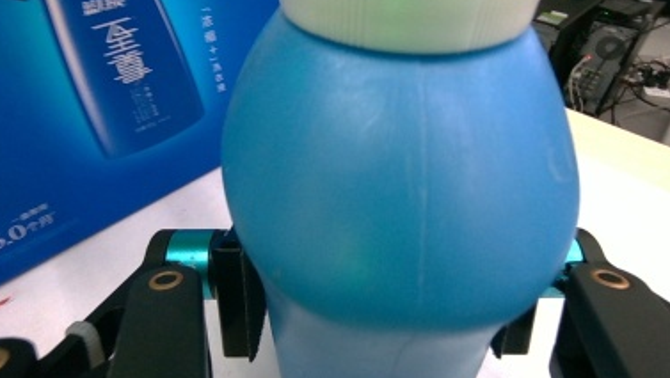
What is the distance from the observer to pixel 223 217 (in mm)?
251

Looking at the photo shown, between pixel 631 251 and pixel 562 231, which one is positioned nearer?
pixel 562 231

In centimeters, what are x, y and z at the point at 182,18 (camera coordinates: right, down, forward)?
(-8.4, -9.4, 20.8)

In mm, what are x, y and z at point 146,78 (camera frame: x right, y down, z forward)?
(-106, -62, 212)

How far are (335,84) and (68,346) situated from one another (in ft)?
0.194

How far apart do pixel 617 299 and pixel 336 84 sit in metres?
0.060

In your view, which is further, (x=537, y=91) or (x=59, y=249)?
(x=59, y=249)

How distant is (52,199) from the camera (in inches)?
8.26

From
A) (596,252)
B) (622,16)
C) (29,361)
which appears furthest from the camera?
(622,16)

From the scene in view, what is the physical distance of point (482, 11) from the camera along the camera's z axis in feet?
0.161

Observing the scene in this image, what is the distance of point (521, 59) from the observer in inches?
2.19

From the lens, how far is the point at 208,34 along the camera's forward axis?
0.223 m

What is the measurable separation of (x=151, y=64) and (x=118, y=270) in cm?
12.1

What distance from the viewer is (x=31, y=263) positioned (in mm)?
218

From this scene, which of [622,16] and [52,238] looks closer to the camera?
[52,238]

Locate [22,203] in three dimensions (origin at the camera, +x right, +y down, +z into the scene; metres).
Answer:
(-0.168, 0.008, 0.199)

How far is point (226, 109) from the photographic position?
0.260 metres

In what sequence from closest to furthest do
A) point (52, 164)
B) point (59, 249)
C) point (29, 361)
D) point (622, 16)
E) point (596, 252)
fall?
point (29, 361), point (596, 252), point (52, 164), point (59, 249), point (622, 16)

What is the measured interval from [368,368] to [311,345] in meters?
0.012

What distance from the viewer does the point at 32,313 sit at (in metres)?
0.203

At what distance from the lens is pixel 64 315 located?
0.662 feet

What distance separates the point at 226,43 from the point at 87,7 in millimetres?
77

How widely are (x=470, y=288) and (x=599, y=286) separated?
0.030m
